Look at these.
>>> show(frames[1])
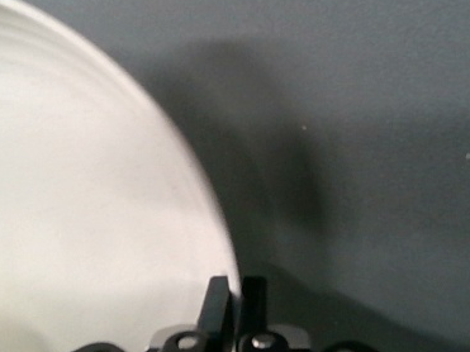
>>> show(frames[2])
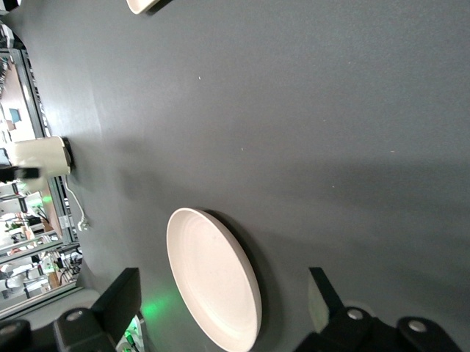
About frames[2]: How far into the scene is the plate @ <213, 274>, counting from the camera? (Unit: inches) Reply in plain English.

The depth is 16 inches.

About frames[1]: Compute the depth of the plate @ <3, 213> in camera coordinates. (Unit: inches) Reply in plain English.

Approximately 8 inches.

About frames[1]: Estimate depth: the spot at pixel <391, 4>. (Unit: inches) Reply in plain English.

5 inches from the camera.

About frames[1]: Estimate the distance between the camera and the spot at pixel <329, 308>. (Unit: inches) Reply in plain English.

It's about 7 inches away.

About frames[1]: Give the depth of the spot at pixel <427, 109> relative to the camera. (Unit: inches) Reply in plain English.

It's about 5 inches away.

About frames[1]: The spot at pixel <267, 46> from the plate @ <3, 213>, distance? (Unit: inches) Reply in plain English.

Estimated: 5 inches.

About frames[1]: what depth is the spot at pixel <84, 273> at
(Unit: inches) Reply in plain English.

The spot at pixel <84, 273> sits about 8 inches away.

